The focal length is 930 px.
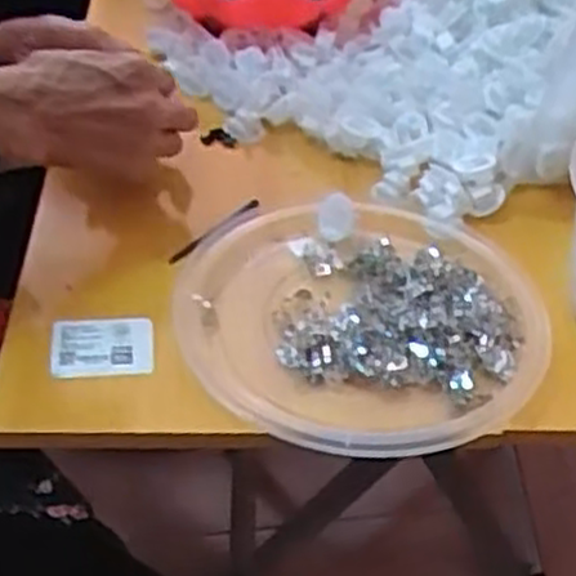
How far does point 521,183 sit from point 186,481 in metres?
0.766

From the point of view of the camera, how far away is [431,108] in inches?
32.24

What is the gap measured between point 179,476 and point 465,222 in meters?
0.748

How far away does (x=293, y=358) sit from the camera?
1.928 feet

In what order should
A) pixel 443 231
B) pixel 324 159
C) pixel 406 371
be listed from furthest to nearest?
pixel 324 159 → pixel 443 231 → pixel 406 371

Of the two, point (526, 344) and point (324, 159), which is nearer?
point (526, 344)

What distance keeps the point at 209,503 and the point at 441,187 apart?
76.4 centimetres

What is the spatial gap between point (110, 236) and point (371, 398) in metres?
0.267

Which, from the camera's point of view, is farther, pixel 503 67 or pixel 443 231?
pixel 503 67

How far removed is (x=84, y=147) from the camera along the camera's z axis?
626 mm

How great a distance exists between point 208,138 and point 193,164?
26 mm

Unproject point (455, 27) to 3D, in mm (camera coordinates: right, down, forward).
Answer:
(161, -244, 912)

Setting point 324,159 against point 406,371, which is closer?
point 406,371

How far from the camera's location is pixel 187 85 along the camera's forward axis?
32.74 inches

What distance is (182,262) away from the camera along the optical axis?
2.157 ft

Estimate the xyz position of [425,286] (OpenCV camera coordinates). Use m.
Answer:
(0.094, -0.001, 0.635)

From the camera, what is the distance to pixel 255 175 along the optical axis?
80.4 cm

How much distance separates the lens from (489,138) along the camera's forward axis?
0.760 m

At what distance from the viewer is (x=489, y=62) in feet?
2.707

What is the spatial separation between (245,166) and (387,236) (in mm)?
166

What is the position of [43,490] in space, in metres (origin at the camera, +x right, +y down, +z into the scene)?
(-0.193, 0.162, 0.750)

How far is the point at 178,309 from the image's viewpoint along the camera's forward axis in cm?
60.9

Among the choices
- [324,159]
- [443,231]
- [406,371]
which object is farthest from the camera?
[324,159]
